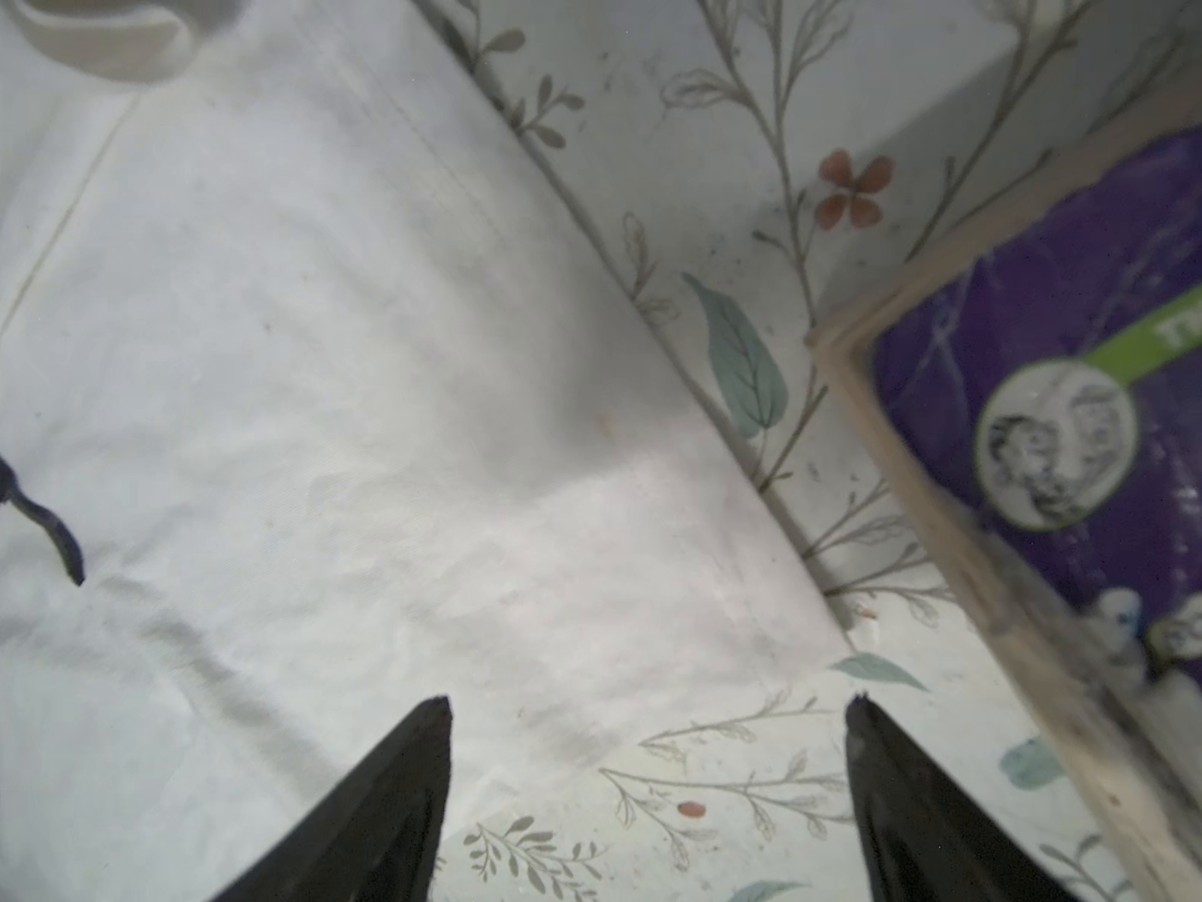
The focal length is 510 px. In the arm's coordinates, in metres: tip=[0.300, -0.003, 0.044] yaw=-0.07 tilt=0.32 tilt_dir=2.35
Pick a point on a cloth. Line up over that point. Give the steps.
Cloth: pixel (341, 405)
Spot straight below the gripper: (673, 626)
Error right in the image ~ -0.089 m
Error up in the image ~ 0.048 m
Image right, in the arm's axes = (cos(yaw), sin(yaw)) = (cos(-0.07), sin(-0.07)) = (0.998, -0.070)
Image up, in the arm's axes = (-sin(yaw), cos(yaw)) = (0.070, 0.998)
Move = error right * image right + error up * image up = -0.089 * (0.998, -0.070) + 0.048 * (0.070, 0.998) = (-0.085, 0.054) m
Goal = tip + move = (0.300, -0.003) + (-0.085, 0.054) = (0.215, 0.051) m
Distance to move = sqrt((-0.085)**2 + 0.054**2) = 0.101 m
Lined up before moving (within 0.02 m)? 0.101 >= 0.02, so no
